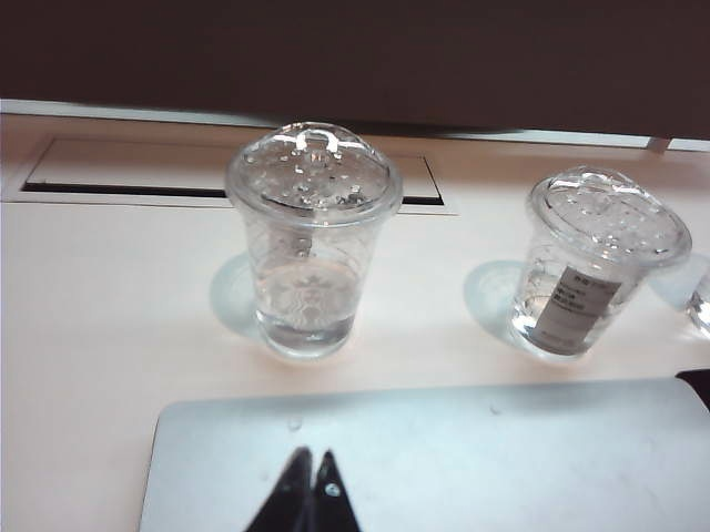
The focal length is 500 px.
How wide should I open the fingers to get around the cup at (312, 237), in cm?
Approximately 8.2 centimeters

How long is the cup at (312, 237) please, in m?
Approximately 0.137 meters

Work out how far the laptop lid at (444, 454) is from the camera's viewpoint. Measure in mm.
Approximately 269 millimeters

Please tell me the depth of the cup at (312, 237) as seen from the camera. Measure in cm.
Approximately 25.4 centimeters

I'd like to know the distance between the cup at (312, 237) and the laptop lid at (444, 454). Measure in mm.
Approximately 135 millimeters

